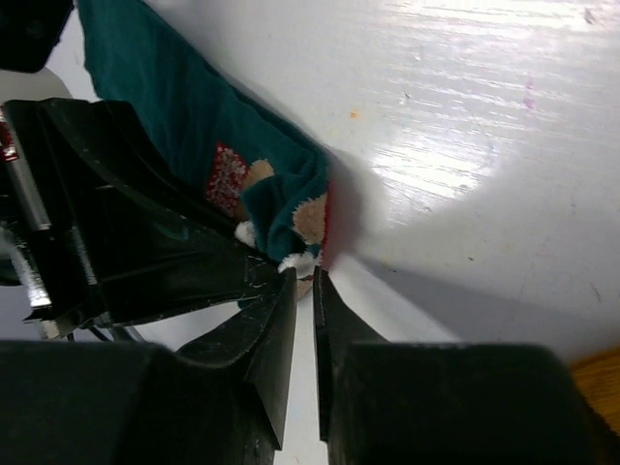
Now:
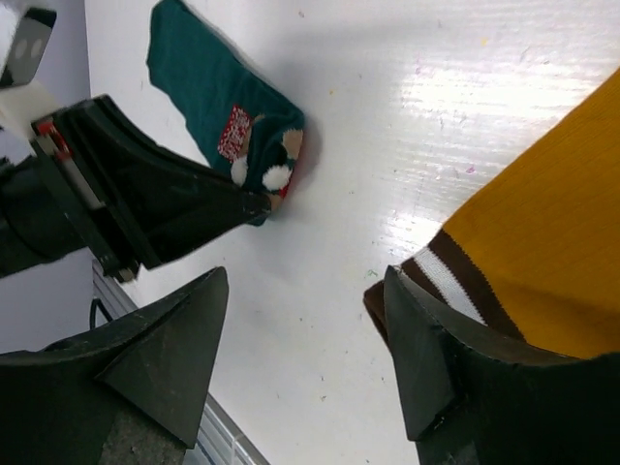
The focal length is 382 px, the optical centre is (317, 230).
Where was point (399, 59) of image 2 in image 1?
[488, 76]
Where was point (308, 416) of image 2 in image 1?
out of view
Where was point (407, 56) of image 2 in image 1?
[506, 73]
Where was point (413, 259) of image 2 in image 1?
hidden
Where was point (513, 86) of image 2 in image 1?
out of view
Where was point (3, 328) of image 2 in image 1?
out of view
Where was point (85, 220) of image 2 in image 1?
moved
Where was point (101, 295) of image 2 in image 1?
hidden
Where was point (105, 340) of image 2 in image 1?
on the gripper
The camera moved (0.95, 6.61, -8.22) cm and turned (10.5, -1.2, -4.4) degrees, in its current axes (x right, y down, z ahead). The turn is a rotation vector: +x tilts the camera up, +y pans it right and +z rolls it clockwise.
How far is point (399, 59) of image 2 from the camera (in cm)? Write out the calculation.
Same point in image 1: (488, 76)
Lens distortion: small
Without the rotation = (488, 76) rotated by (-10.5, 1.2, 4.4) degrees = (497, 164)
Shift in y = 164 - 59 = 105 px
Pixels from centre = 164 - 230 = -66 px
Depth = (focal length × move down - pixels from centre × move ahead) / shift = (382 × 6.61 - (-66) × (-8.22)) / 105 = (2525.02 - 542.52) / 105 = 1982.5 / 105 = 18.9 cm
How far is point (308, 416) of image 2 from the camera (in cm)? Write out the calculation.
Same point in image 1: out of view, so can't triangulate
Depth ≈ 28.2 cm
